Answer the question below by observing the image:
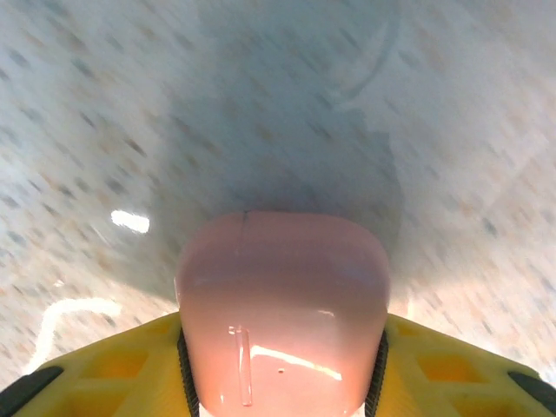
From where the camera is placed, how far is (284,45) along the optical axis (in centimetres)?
6.5

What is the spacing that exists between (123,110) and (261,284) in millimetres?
46

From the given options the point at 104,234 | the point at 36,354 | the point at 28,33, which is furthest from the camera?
the point at 36,354

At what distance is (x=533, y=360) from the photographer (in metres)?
0.11

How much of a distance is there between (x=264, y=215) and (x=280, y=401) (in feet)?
0.15

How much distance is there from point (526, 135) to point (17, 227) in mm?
124

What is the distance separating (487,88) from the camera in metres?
0.07

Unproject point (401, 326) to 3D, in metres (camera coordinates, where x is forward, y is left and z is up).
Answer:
(0.081, -0.030, -0.028)

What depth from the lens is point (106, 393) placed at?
6.0 centimetres

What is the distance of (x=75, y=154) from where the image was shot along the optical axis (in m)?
0.08

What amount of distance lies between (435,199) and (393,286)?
0.094ft

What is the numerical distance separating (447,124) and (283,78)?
3.7 centimetres

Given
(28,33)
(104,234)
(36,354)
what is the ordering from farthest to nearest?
(36,354), (104,234), (28,33)

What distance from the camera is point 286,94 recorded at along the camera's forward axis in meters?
0.07

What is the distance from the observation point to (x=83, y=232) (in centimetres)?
8.6

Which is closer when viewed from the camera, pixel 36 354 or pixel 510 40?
pixel 510 40

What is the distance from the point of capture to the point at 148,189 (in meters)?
0.08

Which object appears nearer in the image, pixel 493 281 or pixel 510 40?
pixel 510 40

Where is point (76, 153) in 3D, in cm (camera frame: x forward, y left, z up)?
(7.6, 4.5, 1.2)

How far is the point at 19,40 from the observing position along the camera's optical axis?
6.5 cm

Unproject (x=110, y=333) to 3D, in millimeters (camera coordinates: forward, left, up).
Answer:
(104, 52, -39)

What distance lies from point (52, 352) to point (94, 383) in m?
0.06
